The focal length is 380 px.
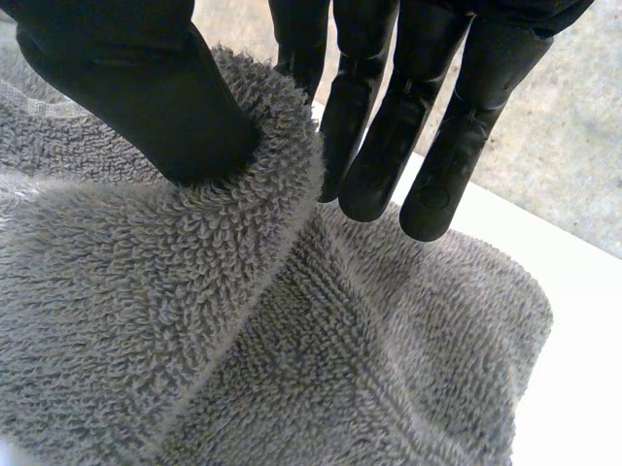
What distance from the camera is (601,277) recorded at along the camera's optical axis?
21.53 inches

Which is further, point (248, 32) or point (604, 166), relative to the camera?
point (248, 32)

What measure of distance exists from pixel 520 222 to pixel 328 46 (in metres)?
0.454

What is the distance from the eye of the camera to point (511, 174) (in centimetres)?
64.9

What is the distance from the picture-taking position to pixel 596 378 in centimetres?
37.2

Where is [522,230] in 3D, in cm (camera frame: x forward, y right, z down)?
(58.3, 32.9, 0.1)

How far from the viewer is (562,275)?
20.21 inches

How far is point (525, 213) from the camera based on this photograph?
0.644m

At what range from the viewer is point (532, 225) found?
611 mm

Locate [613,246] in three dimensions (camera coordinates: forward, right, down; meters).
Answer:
(0.622, 0.502, 0.027)

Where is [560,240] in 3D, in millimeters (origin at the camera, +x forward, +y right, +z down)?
(604, 402, 17)

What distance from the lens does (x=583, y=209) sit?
0.622m

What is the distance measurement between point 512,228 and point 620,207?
0.190 metres

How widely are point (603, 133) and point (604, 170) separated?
0.058 metres

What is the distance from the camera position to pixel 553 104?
0.594 meters

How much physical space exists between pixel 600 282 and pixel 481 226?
183 mm

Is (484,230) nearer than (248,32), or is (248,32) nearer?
(484,230)

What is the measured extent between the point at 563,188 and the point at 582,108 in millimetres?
127

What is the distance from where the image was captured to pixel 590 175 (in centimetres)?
60.4

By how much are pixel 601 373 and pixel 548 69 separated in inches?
17.58
